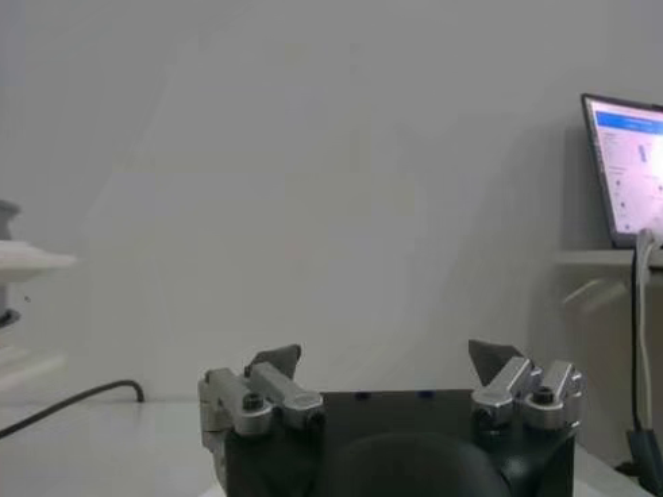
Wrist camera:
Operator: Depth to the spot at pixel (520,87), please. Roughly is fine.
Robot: 70 cm
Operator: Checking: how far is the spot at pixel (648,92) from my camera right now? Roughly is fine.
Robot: 74 cm
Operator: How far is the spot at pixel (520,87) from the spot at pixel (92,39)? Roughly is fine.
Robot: 62 cm
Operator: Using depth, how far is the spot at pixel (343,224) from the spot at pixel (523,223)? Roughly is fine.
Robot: 29 cm
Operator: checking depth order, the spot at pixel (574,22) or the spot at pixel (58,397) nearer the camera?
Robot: The spot at pixel (58,397)
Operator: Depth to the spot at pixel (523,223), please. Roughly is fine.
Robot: 69 cm
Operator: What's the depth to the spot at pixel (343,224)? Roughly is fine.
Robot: 65 cm
